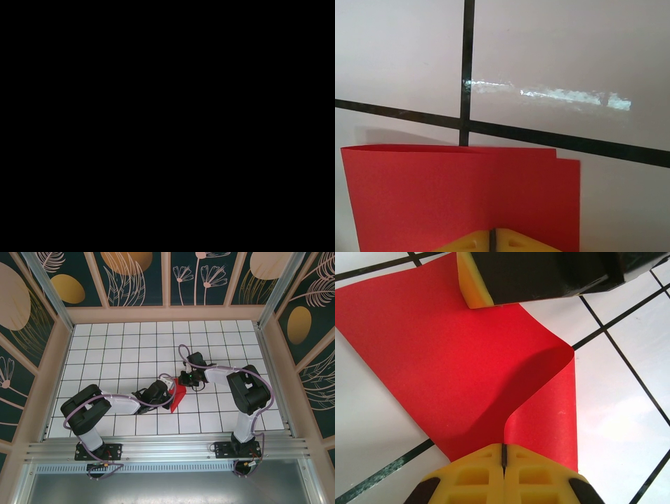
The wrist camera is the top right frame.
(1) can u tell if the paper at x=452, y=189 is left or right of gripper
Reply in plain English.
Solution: The paper at x=452, y=189? left.
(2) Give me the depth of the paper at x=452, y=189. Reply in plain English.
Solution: I'd estimate 97 mm.
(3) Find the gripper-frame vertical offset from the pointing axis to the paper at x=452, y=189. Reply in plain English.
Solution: Offset is 14 mm up.
